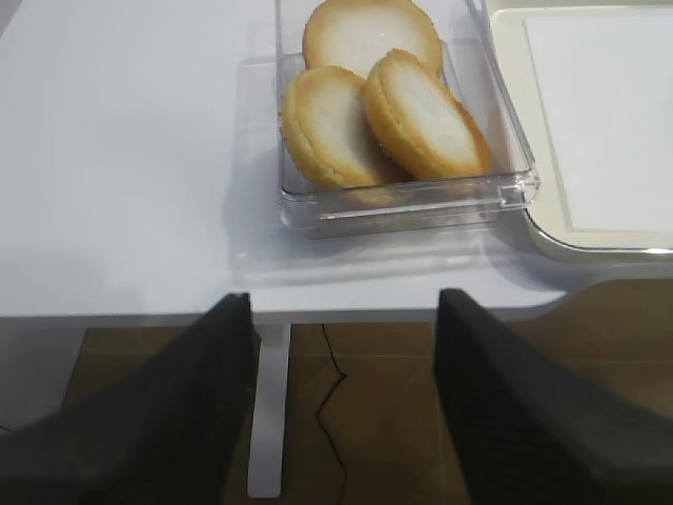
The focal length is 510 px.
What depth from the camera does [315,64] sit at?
0.338 metres

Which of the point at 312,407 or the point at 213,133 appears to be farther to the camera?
the point at 312,407

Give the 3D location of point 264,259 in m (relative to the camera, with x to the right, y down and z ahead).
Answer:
(-0.044, 0.018, 0.309)

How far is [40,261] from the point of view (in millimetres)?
315

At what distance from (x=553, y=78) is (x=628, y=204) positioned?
0.111 meters

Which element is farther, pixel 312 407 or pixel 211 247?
pixel 312 407

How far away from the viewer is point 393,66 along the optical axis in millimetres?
278

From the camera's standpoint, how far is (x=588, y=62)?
0.378 metres

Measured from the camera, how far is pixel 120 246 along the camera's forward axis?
319mm

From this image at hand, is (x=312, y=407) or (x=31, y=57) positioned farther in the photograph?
(x=312, y=407)

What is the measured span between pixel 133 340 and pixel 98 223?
35.83 inches

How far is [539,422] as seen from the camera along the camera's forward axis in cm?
6.7

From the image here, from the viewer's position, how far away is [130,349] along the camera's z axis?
113.6 centimetres

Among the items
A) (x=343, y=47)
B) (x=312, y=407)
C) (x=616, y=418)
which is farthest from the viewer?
(x=312, y=407)

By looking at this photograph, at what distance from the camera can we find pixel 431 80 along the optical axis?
29.5 cm

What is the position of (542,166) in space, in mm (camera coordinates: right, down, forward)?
(130, -39, 329)

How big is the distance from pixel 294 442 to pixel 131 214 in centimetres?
80.5

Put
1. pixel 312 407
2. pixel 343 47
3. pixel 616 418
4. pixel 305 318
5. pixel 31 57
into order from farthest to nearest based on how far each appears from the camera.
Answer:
pixel 312 407 → pixel 31 57 → pixel 343 47 → pixel 305 318 → pixel 616 418

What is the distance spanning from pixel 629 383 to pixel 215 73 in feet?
3.361

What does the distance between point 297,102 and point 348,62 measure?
0.081m

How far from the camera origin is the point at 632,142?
338mm

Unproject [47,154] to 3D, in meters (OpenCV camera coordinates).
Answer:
(-0.202, -0.052, 0.362)

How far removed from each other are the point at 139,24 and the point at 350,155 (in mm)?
269
